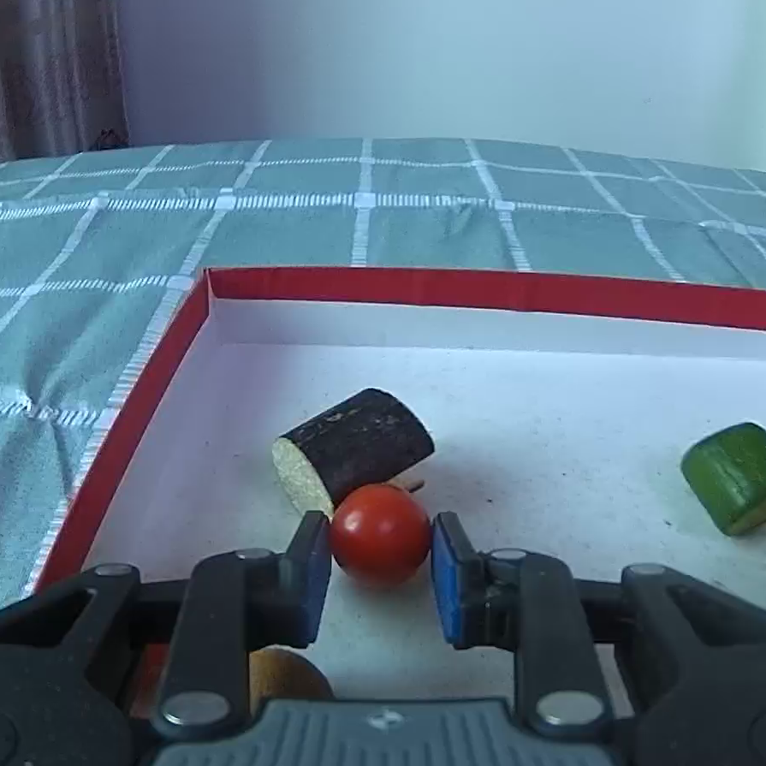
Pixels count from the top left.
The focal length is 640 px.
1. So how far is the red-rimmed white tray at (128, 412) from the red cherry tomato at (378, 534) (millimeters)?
approx. 94 mm
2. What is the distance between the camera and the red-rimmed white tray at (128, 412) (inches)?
approx. 7.4 in
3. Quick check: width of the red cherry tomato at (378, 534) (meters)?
approx. 0.024 m
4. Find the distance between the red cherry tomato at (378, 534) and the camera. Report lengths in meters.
approx. 0.140 m
